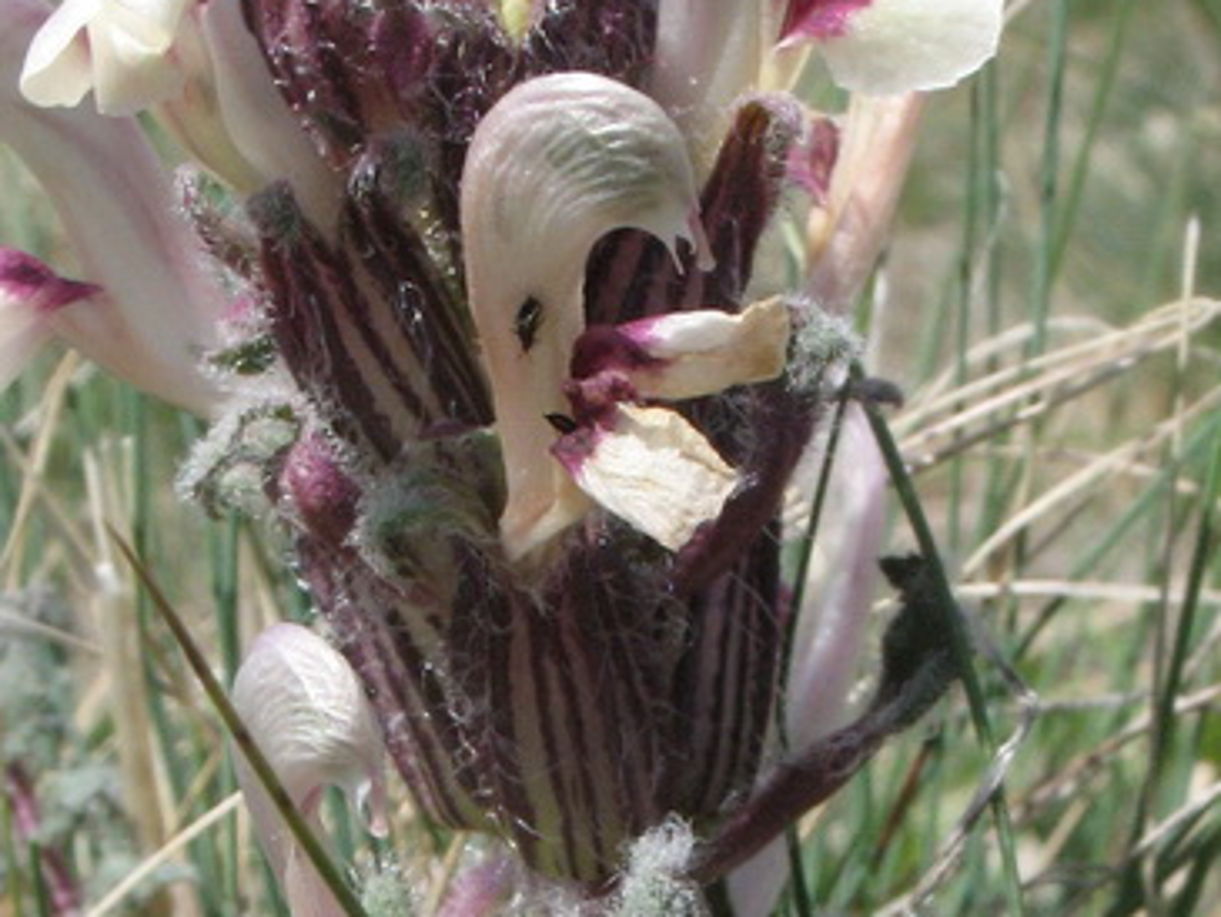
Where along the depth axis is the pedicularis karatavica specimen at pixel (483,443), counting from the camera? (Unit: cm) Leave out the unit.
18.6
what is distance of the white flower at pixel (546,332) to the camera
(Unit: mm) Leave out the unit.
183
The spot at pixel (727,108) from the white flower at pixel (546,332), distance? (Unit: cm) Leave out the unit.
1.7
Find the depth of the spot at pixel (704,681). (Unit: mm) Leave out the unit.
194
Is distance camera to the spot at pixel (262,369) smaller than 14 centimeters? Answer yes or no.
No
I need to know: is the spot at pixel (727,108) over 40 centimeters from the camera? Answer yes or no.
No
